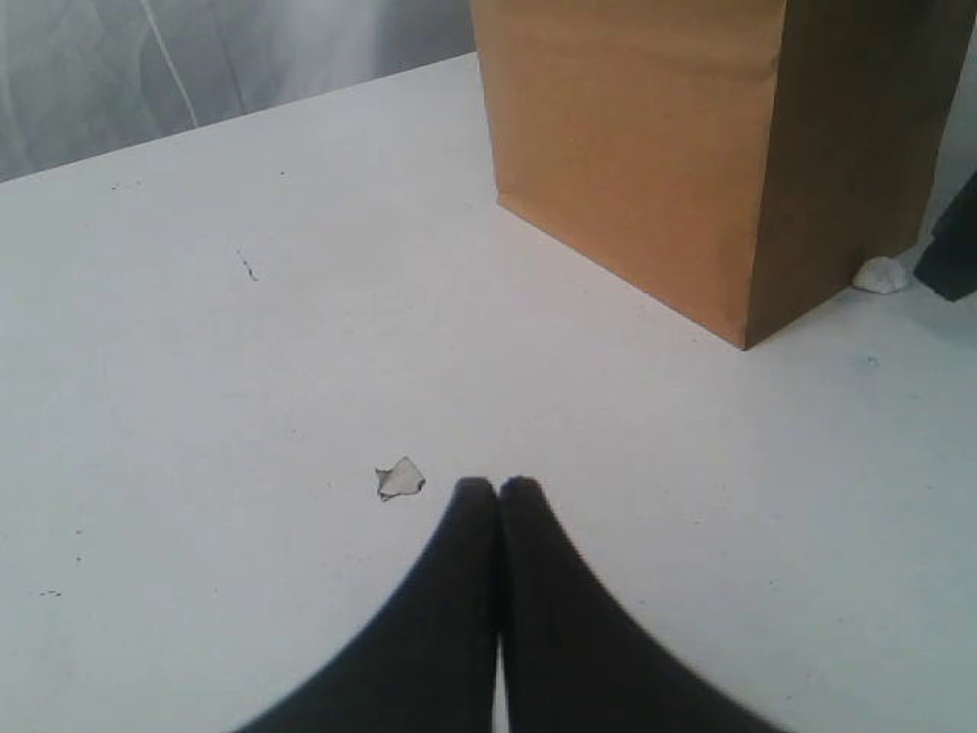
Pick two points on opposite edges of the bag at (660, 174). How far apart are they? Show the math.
Physical size ≈ 23.8 cm
Endpoints: (496, 174), (933, 174)
Size in the image = 933 - 496 = 437 px
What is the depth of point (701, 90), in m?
0.306
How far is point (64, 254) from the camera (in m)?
0.523
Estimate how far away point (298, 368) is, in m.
0.394
